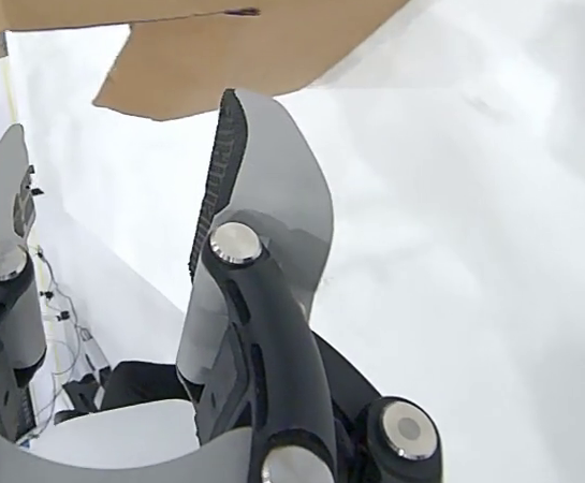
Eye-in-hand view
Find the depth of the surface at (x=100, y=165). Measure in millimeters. 522
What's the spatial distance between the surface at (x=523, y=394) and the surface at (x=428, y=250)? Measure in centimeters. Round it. 6
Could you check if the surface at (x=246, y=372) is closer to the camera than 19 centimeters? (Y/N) Y
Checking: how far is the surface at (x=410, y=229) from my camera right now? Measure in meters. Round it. 0.24
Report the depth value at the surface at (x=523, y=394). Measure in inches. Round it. 9
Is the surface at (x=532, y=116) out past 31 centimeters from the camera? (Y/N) N
